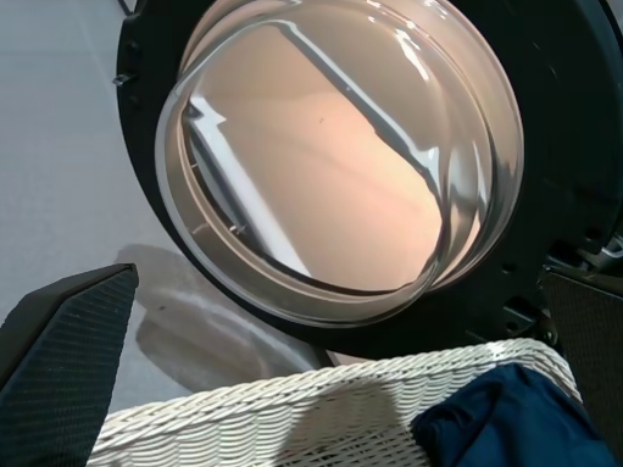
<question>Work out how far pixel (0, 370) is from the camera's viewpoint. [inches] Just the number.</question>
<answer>2.5</answer>
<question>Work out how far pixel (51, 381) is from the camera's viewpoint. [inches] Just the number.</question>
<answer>2.9</answer>
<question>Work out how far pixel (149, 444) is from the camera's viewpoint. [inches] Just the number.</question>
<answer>9.6</answer>
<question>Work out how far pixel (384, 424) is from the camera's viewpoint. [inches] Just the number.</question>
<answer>14.0</answer>
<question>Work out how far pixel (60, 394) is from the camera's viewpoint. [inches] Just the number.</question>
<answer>3.0</answer>
